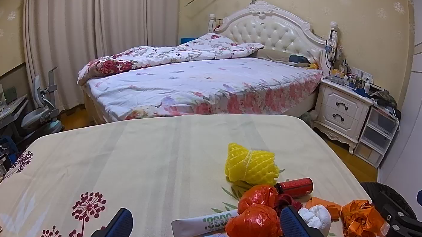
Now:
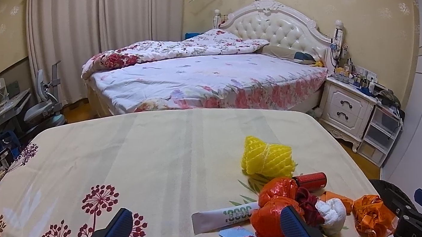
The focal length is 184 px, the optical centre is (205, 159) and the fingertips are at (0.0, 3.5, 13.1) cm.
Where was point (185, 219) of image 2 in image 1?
[167, 226]
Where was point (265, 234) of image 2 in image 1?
out of view
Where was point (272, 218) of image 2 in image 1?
[245, 227]
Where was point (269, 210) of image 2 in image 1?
[243, 219]
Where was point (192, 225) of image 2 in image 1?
[172, 232]
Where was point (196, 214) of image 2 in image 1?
[176, 221]
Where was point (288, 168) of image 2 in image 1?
[270, 175]
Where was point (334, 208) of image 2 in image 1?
[317, 215]
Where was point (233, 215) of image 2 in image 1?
[212, 222]
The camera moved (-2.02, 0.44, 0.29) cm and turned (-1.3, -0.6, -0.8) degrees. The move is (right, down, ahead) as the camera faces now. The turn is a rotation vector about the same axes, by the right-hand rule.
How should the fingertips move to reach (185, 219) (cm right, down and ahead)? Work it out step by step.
Same point in image 1: (167, 226)
Lens distortion: too large to triangulate
Depth ≈ 19.7 cm
Right of the camera ≈ -2.2 cm
Down from the camera ≈ 6.8 cm
From the fingertips = (right, down, depth) - fingertips = (-2.2, 6.8, 19.7) - (0.0, 3.5, 13.1) = (-2.2, 3.3, 6.6) cm
If I closed now, would that point be between the fingertips? no
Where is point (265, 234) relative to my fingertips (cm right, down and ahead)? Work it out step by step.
Same point in image 1: out of view, so can't triangulate
Depth ≈ 14.2 cm
Right of the camera ≈ 5.1 cm
Down from the camera ≈ 6.5 cm
From the fingertips = (right, down, depth) - fingertips = (5.1, 6.5, 14.2) - (0.0, 3.5, 13.1) = (5.1, 3.0, 1.1) cm
If I closed now, would that point be between the fingertips? no
